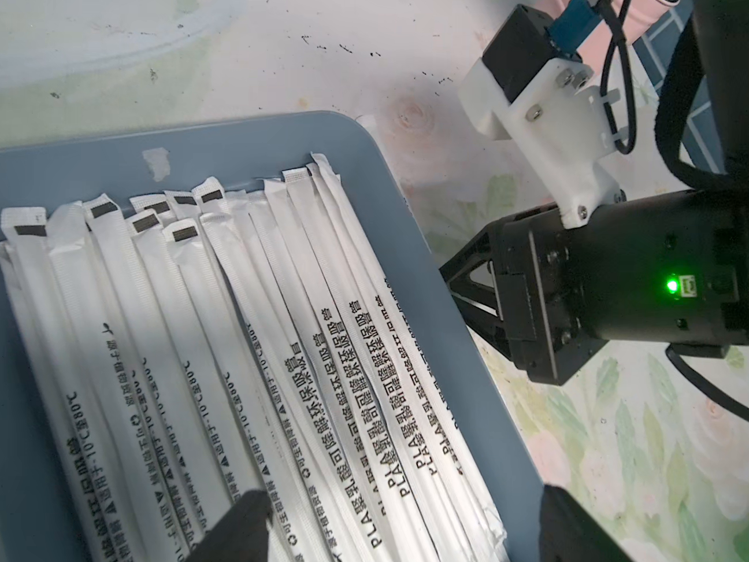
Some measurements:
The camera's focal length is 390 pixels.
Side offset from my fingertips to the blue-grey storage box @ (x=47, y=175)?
14.3 cm to the left
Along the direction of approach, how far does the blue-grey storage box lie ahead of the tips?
Approx. 9.4 cm
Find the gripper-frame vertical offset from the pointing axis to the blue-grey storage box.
5.1 cm up
